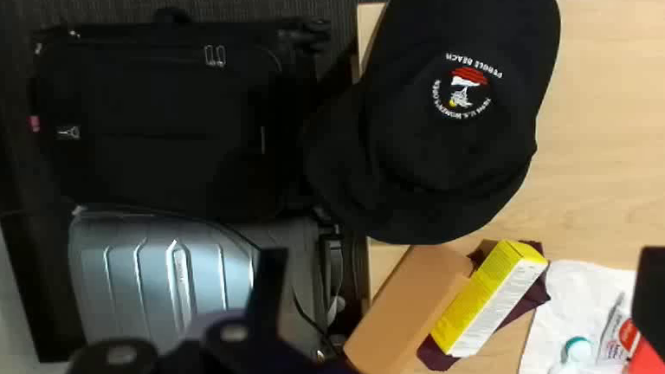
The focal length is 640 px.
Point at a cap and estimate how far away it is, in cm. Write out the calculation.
Pixel: (419, 145)
Edges: (369, 54), (529, 159)
Apparent span = sqrt((529 - 369)^2 + (159 - 54)^2) = 191 px
Real span: about 17.1 cm
Distance = focal length * real span / apparent span = 640 * 17.1 / 191 = 57.3 cm
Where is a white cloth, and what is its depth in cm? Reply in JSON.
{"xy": [584, 286], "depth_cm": 69.1}
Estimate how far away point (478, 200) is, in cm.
57.0
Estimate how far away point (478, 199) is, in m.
0.570
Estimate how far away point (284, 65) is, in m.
1.142
